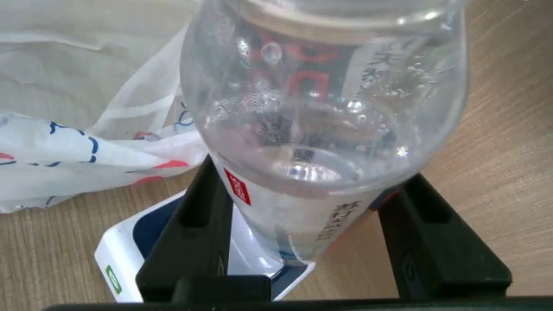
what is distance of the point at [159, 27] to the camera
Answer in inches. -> roughly 12.1 in
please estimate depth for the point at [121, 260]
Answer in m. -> roughly 0.147 m
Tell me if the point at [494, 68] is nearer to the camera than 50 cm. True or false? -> true
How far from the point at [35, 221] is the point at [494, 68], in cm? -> roughly 43.7 cm
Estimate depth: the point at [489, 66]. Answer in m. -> roughly 0.304 m
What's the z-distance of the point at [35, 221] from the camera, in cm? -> roughly 18.4 cm
